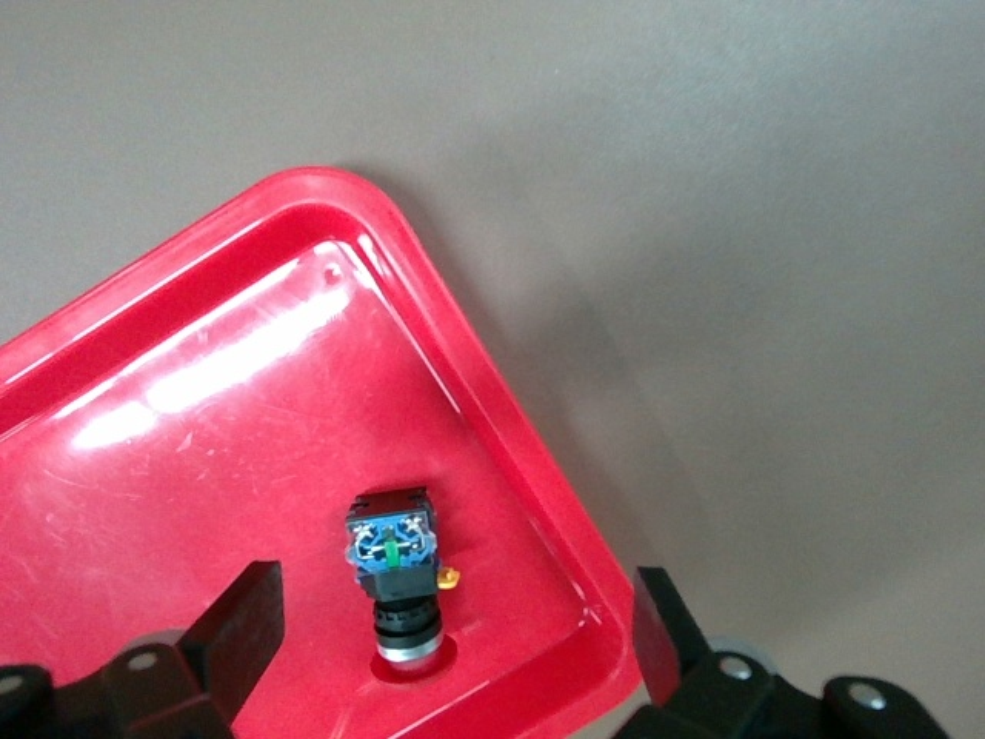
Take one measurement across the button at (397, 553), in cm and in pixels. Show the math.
True size ~ 7.2 cm
Edges: (377, 491), (431, 653)
Apparent size = sqrt((431 - 377)**2 + (653 - 491)**2) = 171 px
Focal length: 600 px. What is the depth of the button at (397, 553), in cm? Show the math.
Depth = focal length * true size / apparent size = 600 * 7.2 / 171 = 25.3 cm
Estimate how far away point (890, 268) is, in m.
0.269
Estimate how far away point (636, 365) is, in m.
0.267
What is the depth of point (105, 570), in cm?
26.1
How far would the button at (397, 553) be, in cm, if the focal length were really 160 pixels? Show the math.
Depth = focal length * true size / apparent size = 160 * 7.2 / 171 = 6.7 cm
